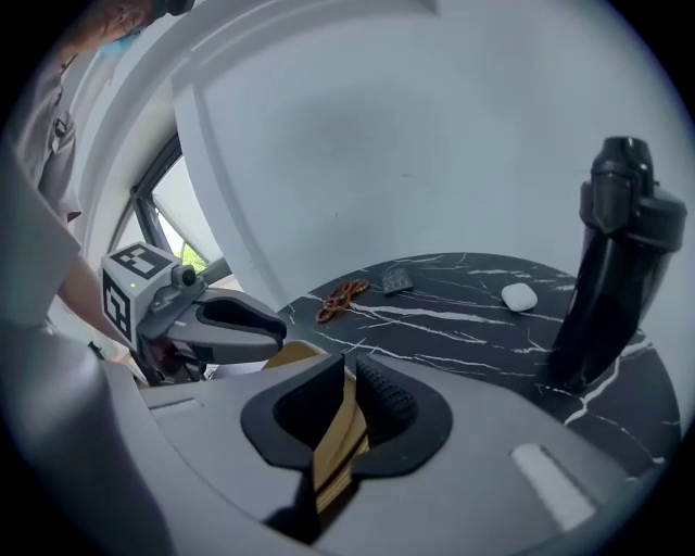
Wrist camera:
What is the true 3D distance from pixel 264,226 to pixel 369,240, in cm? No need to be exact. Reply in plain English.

The distance from pixel 264,226 to pixel 369,240 is 34cm.

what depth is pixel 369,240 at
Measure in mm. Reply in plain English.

Seen from the camera, pixel 369,240 lies at a depth of 504mm.

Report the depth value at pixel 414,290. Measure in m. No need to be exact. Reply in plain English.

Pixel 414,290 sits 0.33m from the camera.

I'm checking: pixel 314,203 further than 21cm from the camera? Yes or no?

Yes.

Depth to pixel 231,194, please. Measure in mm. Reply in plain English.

The camera sees pixel 231,194 at a depth of 435mm.

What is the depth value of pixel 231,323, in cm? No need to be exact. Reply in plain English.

Seen from the camera, pixel 231,323 lies at a depth of 16cm.

